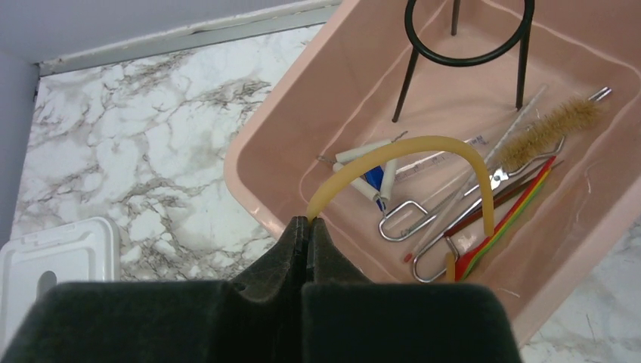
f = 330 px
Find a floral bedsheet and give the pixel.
Not visible.
Given the spot at column 394, row 246 and the tube at pixel column 424, row 141, return the one closer to the camera.
tube at pixel column 424, row 141
Given the spot at column 49, row 119 and the spot at column 475, row 147, return the one closer to the camera.
spot at column 475, row 147
Find the pink bin. Give the pixel, then the depth in millimeters.
column 288, row 137, 266 millimeters
Tell me if the spot at column 381, row 60 is nearer to the camera than 700 millimeters. Write 1 for yes and 0 for no.
1
